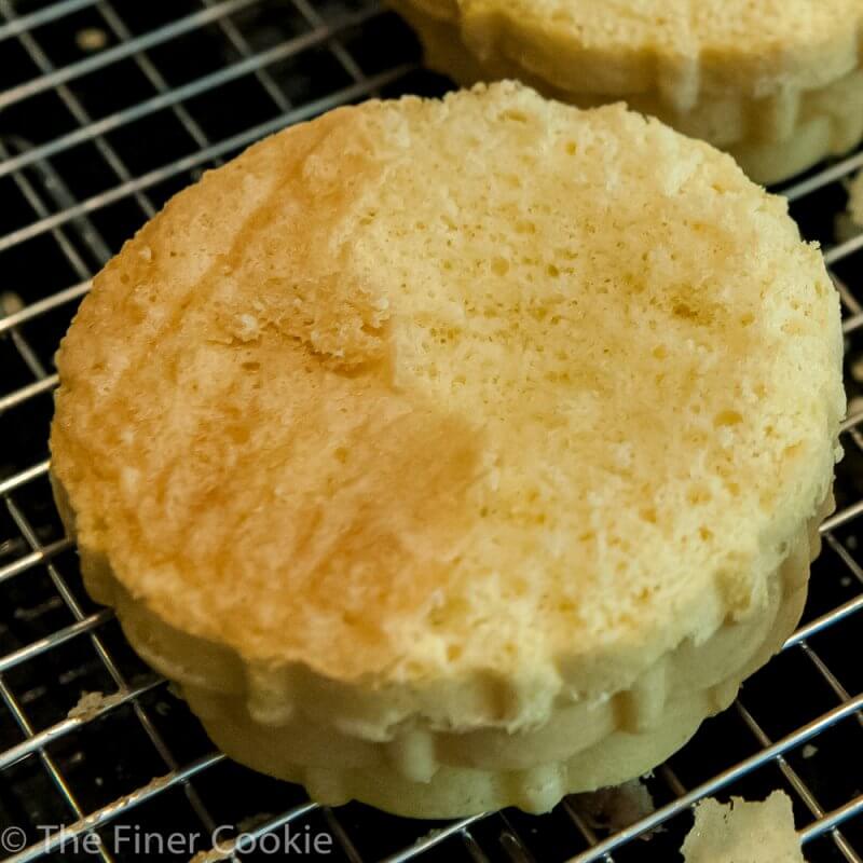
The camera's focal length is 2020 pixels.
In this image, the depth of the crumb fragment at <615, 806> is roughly 21.4 cm.
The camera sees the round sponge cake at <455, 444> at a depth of 20.4 cm.
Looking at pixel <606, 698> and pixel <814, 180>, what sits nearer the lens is pixel <606, 698>.
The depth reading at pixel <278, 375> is 21.3 cm.
